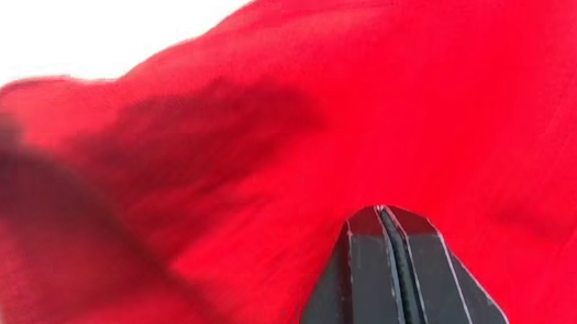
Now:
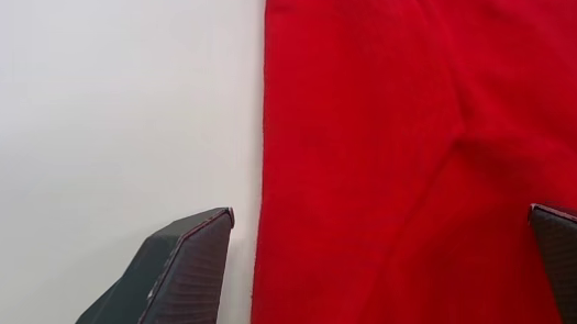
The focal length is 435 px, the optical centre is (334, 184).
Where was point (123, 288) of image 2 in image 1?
on the gripper
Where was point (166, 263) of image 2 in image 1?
on the gripper
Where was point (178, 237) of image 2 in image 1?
on the gripper
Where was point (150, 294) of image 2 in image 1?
on the gripper
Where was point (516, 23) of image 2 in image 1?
out of view
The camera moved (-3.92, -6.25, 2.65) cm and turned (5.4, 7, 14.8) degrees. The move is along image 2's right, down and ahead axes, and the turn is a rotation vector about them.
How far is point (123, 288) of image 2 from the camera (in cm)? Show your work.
In image 1: it moves with the camera, so can't triangulate
Depth ≈ 6.3 cm
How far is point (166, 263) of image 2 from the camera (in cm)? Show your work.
In image 1: it moves with the camera, so can't triangulate
Depth ≈ 6.7 cm
